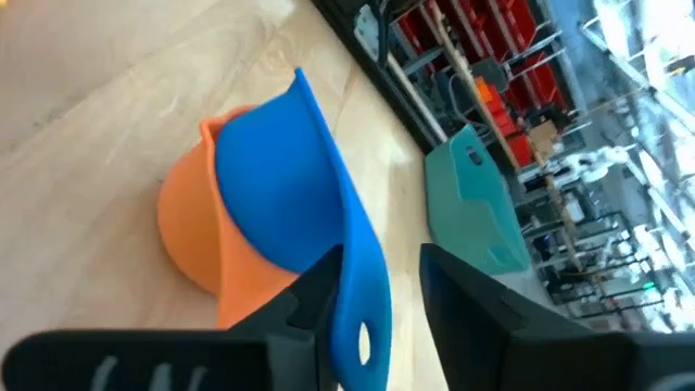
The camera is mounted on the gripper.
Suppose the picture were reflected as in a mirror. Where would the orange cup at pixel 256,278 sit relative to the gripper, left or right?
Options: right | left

right

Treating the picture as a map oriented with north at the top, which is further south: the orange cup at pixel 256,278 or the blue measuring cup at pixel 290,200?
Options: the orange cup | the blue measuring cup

the orange cup

